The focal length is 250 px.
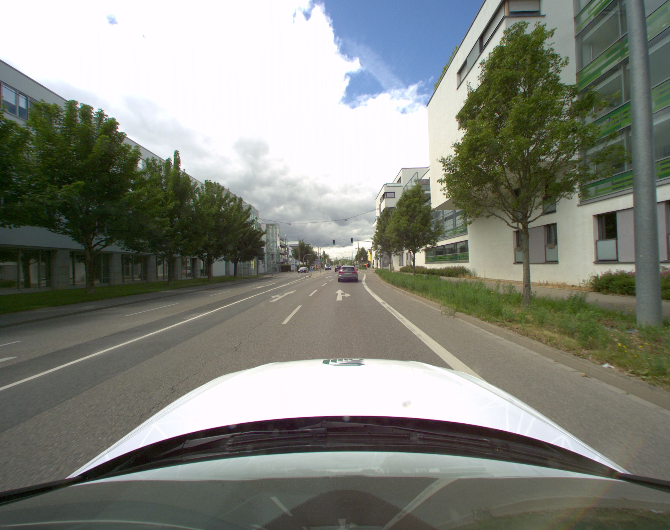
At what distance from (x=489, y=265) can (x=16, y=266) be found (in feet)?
126

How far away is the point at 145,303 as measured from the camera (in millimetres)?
12970

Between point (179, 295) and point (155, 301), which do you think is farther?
point (179, 295)

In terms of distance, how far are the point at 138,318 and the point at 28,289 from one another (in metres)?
18.5

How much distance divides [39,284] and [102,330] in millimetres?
22001

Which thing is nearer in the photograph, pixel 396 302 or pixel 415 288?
pixel 396 302

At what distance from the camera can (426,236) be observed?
1912cm

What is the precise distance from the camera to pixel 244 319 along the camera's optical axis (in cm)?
730

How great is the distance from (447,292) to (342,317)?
13.9ft

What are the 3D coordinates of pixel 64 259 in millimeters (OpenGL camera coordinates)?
(-22144, 313, -20155)

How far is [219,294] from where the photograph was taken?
51.3 ft

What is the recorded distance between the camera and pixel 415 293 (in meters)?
11.8

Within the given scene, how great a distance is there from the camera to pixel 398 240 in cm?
1728

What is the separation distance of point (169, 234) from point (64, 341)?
18.2 meters

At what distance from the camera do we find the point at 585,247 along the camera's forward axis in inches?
495

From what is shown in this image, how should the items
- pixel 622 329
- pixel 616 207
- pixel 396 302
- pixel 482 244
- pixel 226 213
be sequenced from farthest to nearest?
pixel 226 213 > pixel 482 244 > pixel 616 207 > pixel 396 302 > pixel 622 329

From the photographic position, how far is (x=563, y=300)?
25.2 ft

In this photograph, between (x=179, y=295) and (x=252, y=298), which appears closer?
(x=252, y=298)

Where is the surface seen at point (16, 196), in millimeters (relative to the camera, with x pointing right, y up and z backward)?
(-16435, 3371, -12730)

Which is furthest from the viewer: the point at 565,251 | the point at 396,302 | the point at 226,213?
the point at 226,213

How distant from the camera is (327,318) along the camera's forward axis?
23.6 feet

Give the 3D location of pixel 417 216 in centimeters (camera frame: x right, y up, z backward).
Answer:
(549, 330, -1777)

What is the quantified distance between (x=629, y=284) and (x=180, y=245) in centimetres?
2679
